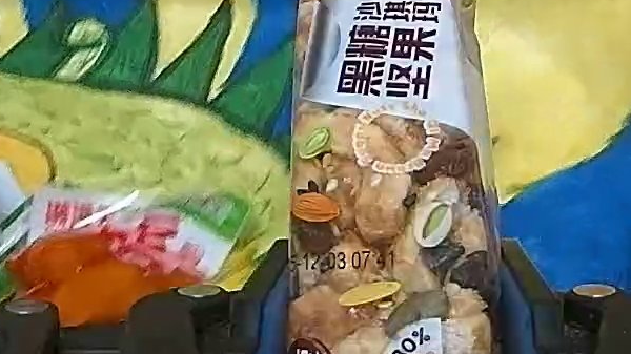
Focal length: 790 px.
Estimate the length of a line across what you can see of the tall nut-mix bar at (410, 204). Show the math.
Real size ≈ 3.3 cm
Opposite edges: (291, 206), (495, 203)
Size in pixels = √((495 - 291)² + (206 - 203)²) = 204 px
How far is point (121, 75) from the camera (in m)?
0.315
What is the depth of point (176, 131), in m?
0.288
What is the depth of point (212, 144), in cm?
28.3
